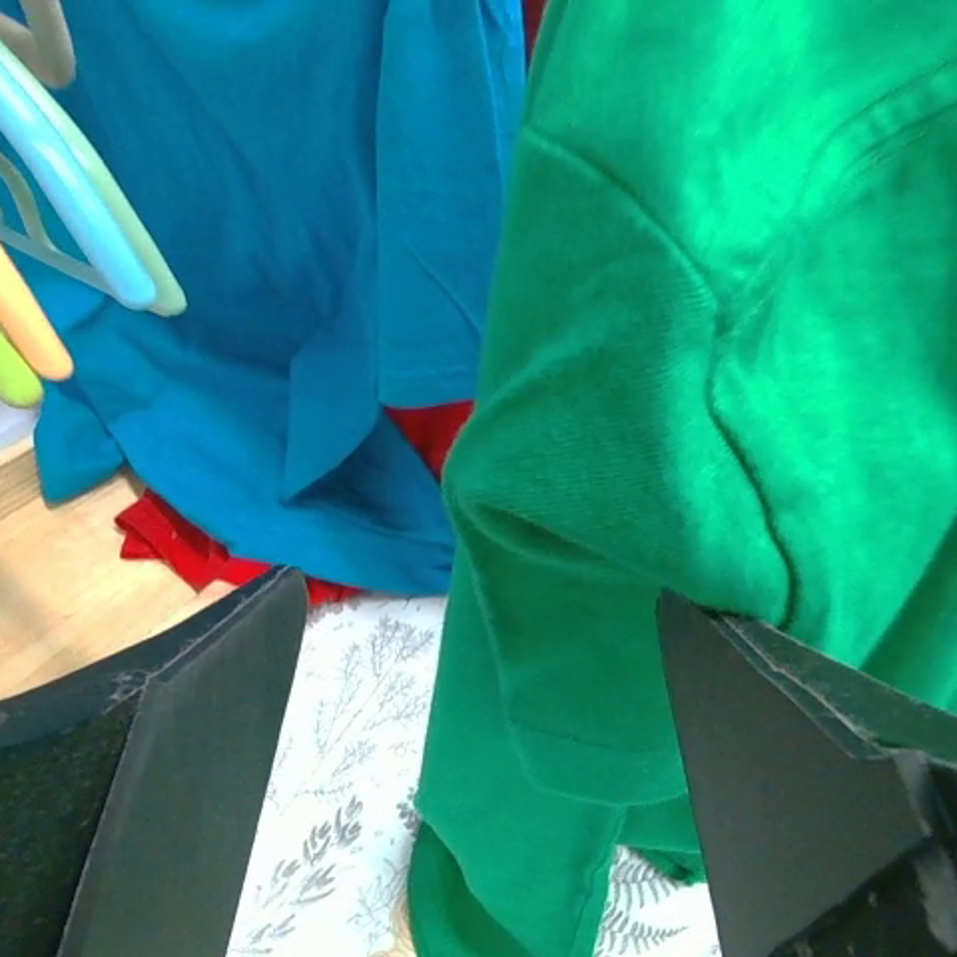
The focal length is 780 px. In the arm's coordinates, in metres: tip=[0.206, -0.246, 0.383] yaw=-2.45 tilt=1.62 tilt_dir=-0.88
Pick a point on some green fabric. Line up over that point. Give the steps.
Green fabric: at (802, 363)
Going straight down, the gripper lands at: (472, 585)
Offset right in the picture ≈ 0.051 m
Offset up in the picture ≈ 0.011 m
Picture right, in the arm's axes = (cos(yaw), sin(yaw)) = (cos(-2.45), sin(-2.45)) = (-0.770, -0.638)
Picture up, in the arm's axes = (-sin(yaw), cos(yaw)) = (0.638, -0.770)
Move = offset right * picture right + offset up * picture up = 0.051 * (-0.770, -0.638) + 0.011 * (0.638, -0.770) = (-0.032, -0.041) m
Target = tip + move = (0.206, -0.246) + (-0.032, -0.041) = (0.174, -0.287) m
Distance to move = sqrt((-0.032)^2 + (-0.041)^2) = 0.052 m
Lined up before the move (within 0.02 m)? 0.052 >= 0.02, so no
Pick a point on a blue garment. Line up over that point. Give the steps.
Blue garment: at (308, 154)
Going straight down, the gripper lands at: (472, 585)
Offset right in the picture ≈ -0.086 m
Offset up in the picture ≈ 0.316 m
Picture right, in the arm's axes = (cos(yaw), sin(yaw)) = (cos(-2.45), sin(-2.45)) = (-0.770, -0.638)
Picture up, in the arm's axes = (-sin(yaw), cos(yaw)) = (0.638, -0.770)
Move = offset right * picture right + offset up * picture up = -0.086 * (-0.770, -0.638) + 0.316 * (0.638, -0.770) = (0.268, -0.188) m
Target = tip + move = (0.206, -0.246) + (0.268, -0.188) = (0.474, -0.434) m
Distance to move = sqrt(0.268^2 + (-0.188)^2) = 0.327 m
Lined up before the move (within 0.02 m)? 0.327 >= 0.02, so no
